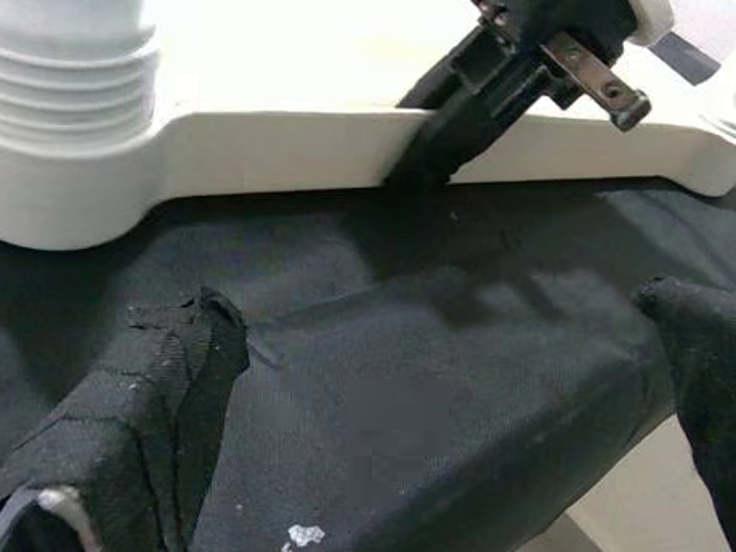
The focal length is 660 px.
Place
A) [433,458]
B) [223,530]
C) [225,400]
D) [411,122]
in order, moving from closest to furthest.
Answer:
[225,400]
[223,530]
[433,458]
[411,122]

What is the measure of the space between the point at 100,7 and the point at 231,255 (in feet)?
0.261

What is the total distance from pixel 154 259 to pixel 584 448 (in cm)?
15.7

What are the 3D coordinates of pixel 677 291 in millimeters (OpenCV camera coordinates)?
(46, 2, 95)

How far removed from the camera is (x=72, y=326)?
0.559 ft

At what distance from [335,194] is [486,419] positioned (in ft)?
0.329

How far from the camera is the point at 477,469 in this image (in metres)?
0.189

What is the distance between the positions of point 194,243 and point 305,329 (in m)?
0.044

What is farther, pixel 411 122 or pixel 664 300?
pixel 411 122

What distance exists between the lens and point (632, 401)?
0.805 ft

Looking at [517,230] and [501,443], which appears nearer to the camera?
[501,443]

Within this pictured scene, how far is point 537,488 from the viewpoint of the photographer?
0.693 ft

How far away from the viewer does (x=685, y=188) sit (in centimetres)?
39.2

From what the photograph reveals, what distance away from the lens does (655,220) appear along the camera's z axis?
343mm

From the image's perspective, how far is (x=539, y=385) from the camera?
22.1 centimetres

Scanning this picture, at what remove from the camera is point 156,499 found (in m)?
0.074

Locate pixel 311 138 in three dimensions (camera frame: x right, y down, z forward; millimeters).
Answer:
(-19, -47, 222)

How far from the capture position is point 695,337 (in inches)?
3.48

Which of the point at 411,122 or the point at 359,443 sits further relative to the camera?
the point at 411,122

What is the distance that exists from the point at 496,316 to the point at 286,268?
7.8 centimetres

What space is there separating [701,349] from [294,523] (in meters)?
0.105

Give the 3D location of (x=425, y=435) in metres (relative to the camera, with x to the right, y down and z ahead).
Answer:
(0.017, 0.046, 0.189)

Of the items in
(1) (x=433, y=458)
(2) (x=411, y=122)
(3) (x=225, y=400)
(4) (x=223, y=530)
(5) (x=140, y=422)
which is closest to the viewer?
(5) (x=140, y=422)
